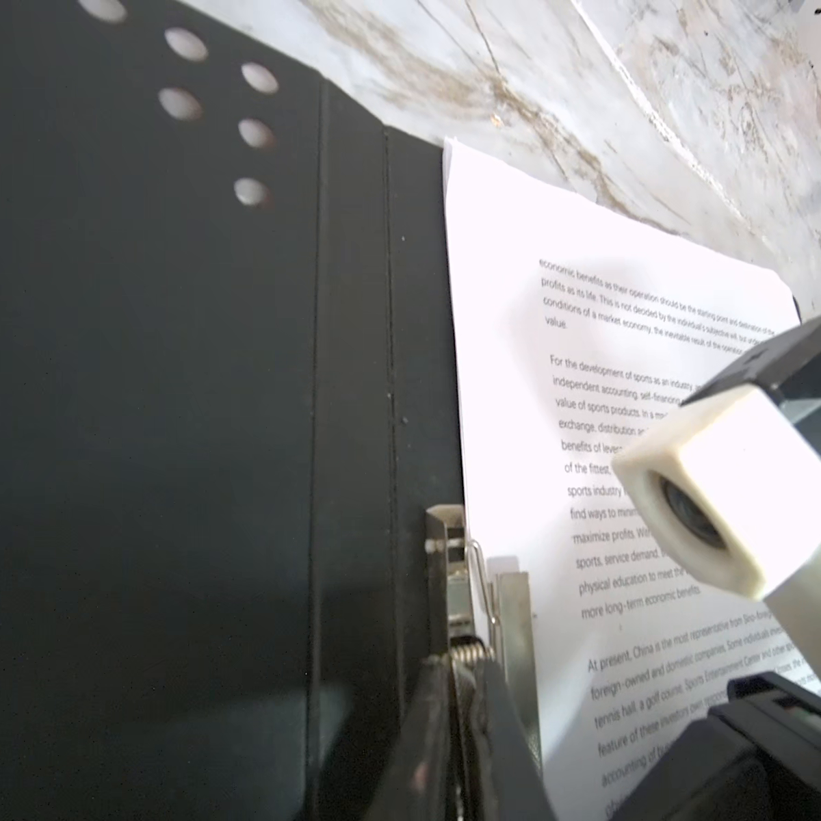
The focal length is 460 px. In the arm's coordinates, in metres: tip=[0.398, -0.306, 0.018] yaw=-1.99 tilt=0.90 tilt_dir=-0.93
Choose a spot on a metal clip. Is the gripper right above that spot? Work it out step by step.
Metal clip: at (459, 568)
Going straight down, the gripper lands at: (438, 689)
Error right in the image ≈ 0.004 m
Error up in the image ≈ 0.024 m
Image right, in the arm's axes = (cos(yaw), sin(yaw)) = (cos(-1.99), sin(-1.99)) = (-0.407, -0.913)
Image up, in the arm's axes = (-sin(yaw), cos(yaw)) = (0.913, -0.407)
Move = error right × image right + error up × image up = 0.004 × (-0.407, -0.913) + 0.024 × (0.913, -0.407) = (0.020, -0.013) m
Target = tip + move = (0.398, -0.306) + (0.020, -0.013) = (0.418, -0.319) m
Distance to move = √(0.020² + (-0.013)²) = 0.024 m
Lined up (within 0.02 m)? 0.024 ≥ 0.02, so no
